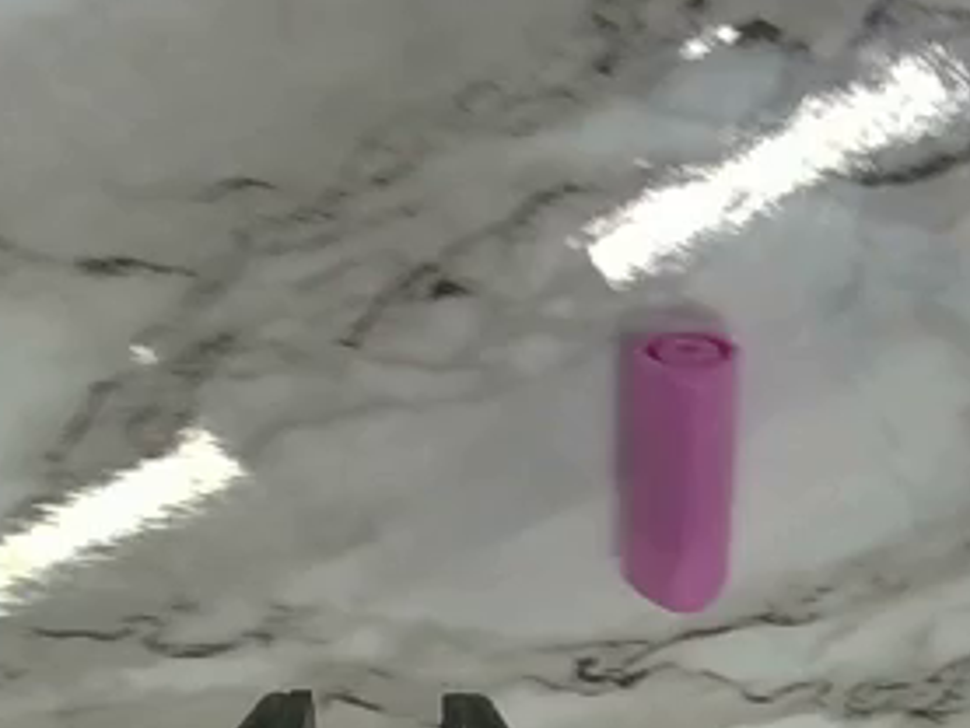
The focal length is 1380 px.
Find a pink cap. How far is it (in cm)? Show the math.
Pixel: (677, 376)
Edges: (679, 330), (679, 610)
Apparent size = 610 − 330 = 280 px
Physical size ≈ 3.3 cm
Depth = focal length × physical size / apparent size = 1380 × 3.3 / 280 = 16.3 cm
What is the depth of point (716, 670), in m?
0.179
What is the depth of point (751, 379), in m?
0.157
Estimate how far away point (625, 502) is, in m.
0.164
